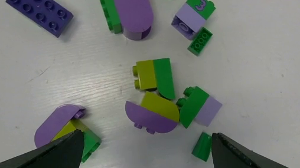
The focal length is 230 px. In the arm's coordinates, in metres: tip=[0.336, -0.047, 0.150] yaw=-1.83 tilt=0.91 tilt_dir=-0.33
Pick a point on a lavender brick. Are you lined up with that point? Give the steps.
Lavender brick: pixel (192, 13)
Where the gripper would land, going straight down: (142, 126)
Error right in the picture ≈ 0.056 m
Error up in the picture ≈ 0.130 m
Picture right, in the arm's axes = (cos(yaw), sin(yaw)) = (cos(-1.83), sin(-1.83)) = (-0.256, -0.967)
Picture up, in the arm's axes = (-sin(yaw), cos(yaw)) = (0.967, -0.256)
Move = error right * picture right + error up * picture up = 0.056 * (-0.256, -0.967) + 0.130 * (0.967, -0.256) = (0.111, -0.087) m
New position = tip + move = (0.336, -0.047) + (0.111, -0.087) = (0.447, -0.134) m
Distance to move = sqrt(0.111^2 + (-0.087)^2) = 0.141 m
Lined up (within 0.02 m)? 0.141 >= 0.02, so no
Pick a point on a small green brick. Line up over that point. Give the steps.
Small green brick: pixel (203, 147)
Where the gripper would land, going straight down: (142, 126)
Error right in the picture ≈ 0.076 m
Error up in the picture ≈ -0.025 m
Picture right, in the arm's axes = (cos(yaw), sin(yaw)) = (cos(-1.83), sin(-1.83)) = (-0.256, -0.967)
Picture up, in the arm's axes = (-sin(yaw), cos(yaw)) = (0.967, -0.256)
Move = error right * picture right + error up * picture up = 0.076 * (-0.256, -0.967) + (-0.025) * (0.967, -0.256) = (-0.044, -0.067) m
New position = tip + move = (0.336, -0.047) + (-0.044, -0.067) = (0.292, -0.114) m
Distance to move = sqrt((-0.044)^2 + (-0.067)^2) = 0.080 m
Lined up before moving (within 0.02 m)? 0.080 >= 0.02, so no
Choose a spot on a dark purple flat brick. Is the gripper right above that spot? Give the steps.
Dark purple flat brick: pixel (40, 7)
Where the gripper would land, going straight down: (142, 126)
Error right in the picture ≈ -0.112 m
Error up in the picture ≈ 0.130 m
Picture right, in the arm's axes = (cos(yaw), sin(yaw)) = (cos(-1.83), sin(-1.83)) = (-0.256, -0.967)
Picture up, in the arm's axes = (-sin(yaw), cos(yaw)) = (0.967, -0.256)
Move = error right * picture right + error up * picture up = -0.112 * (-0.256, -0.967) + 0.130 * (0.967, -0.256) = (0.154, 0.075) m
New position = tip + move = (0.336, -0.047) + (0.154, 0.075) = (0.490, 0.028) m
Distance to move = sqrt(0.154^2 + 0.075^2) = 0.171 m
Lined up (within 0.02 m)? 0.171 >= 0.02, so no
